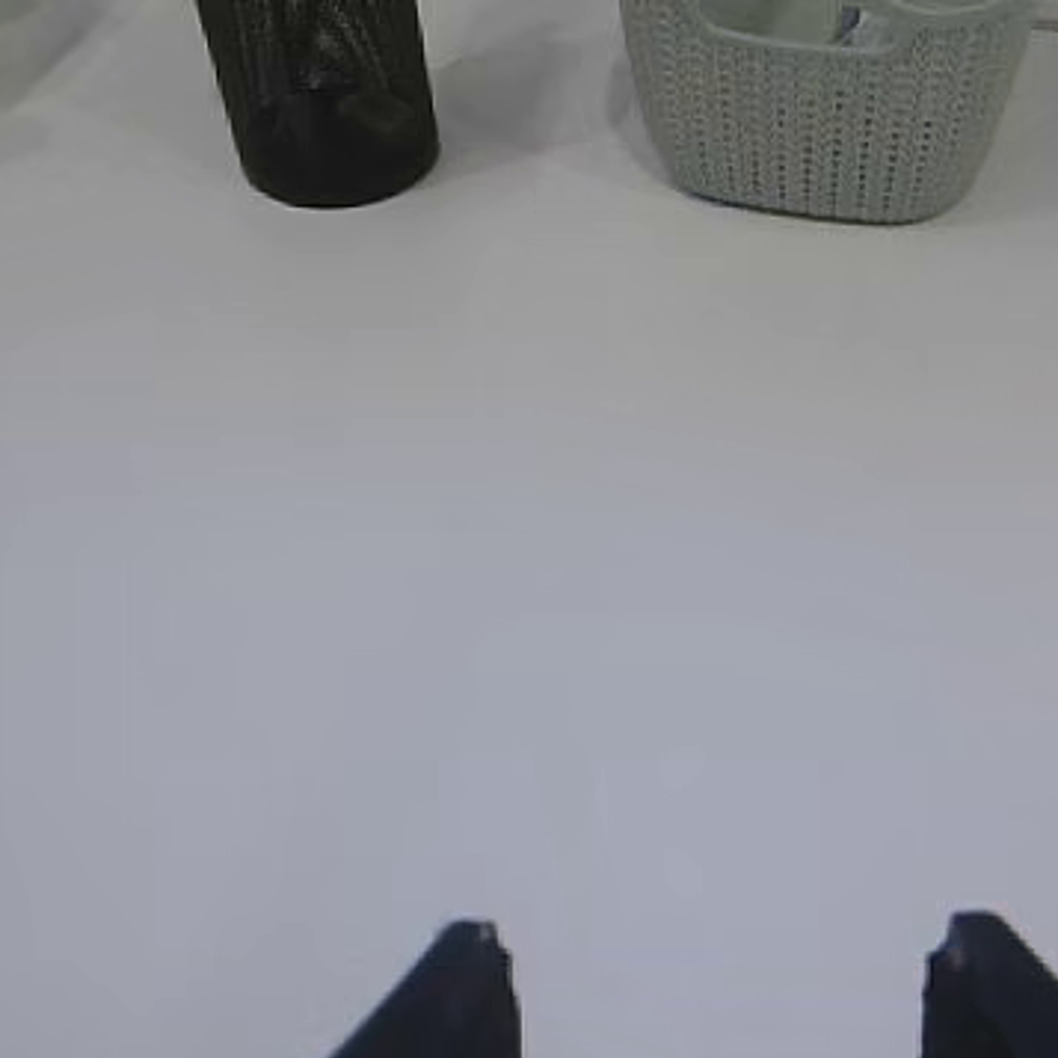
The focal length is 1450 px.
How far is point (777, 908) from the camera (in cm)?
37.6
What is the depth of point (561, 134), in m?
0.604
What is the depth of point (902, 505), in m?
0.469
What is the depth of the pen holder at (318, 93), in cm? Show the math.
True size ≈ 7.9 cm
Edge pixels: (226, 105), (434, 105)
Apparent size = 434 − 226 = 208 px
Distance from the camera = focal length × true size ÷ apparent size = 1450 × 7.9 ÷ 208 = 55.1 cm
